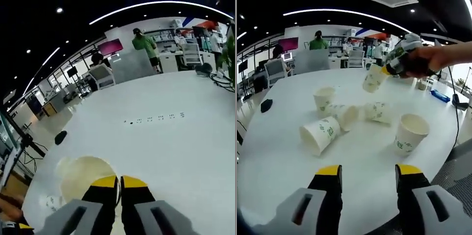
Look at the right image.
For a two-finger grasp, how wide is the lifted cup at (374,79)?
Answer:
About 0.055 m.
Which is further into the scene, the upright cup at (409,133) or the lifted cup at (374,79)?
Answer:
The lifted cup.
